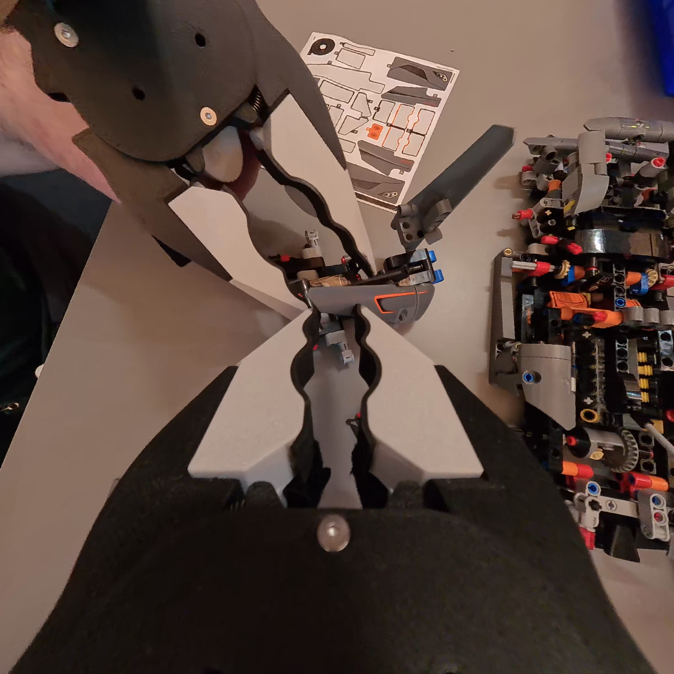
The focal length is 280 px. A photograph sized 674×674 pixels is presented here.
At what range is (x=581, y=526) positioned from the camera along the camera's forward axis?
0.455 ft

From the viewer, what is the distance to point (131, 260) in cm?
23.8

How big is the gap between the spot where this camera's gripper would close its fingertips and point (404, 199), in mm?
143

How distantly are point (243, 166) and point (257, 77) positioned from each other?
0.044m

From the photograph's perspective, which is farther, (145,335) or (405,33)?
(405,33)

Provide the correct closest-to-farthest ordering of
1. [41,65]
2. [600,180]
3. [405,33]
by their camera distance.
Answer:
1. [41,65]
2. [600,180]
3. [405,33]

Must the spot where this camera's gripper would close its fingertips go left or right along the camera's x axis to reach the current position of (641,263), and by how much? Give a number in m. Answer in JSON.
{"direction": "right", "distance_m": 0.201}

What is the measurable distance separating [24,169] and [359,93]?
26.2cm

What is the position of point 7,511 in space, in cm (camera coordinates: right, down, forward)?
(-23.4, 12.4, 20.0)

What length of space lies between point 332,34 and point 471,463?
39.0cm

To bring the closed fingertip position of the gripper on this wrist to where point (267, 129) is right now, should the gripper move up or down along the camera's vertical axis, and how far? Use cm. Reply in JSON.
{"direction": "up", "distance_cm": 8.0}

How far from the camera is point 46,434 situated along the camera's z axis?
211 mm

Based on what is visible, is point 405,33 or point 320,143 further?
point 405,33

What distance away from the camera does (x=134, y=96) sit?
103 mm

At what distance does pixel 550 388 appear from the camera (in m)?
0.157

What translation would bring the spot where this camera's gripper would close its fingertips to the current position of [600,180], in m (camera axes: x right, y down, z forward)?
(0.160, -0.080, 0.020)

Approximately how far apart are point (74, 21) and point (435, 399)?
16.6cm

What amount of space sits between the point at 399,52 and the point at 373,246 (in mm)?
203

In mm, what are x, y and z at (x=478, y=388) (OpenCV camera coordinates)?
(102, 37, 203)

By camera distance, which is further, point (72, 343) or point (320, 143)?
point (72, 343)

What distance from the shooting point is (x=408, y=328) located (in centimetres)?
21.5

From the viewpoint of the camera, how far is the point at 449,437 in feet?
0.232

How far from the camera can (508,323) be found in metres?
0.196

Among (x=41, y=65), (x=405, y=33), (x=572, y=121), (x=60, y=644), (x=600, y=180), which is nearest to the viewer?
(x=60, y=644)

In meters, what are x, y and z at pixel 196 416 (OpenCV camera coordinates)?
(-0.038, 0.021, 0.076)

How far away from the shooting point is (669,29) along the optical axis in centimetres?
23.1

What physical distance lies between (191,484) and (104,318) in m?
0.235
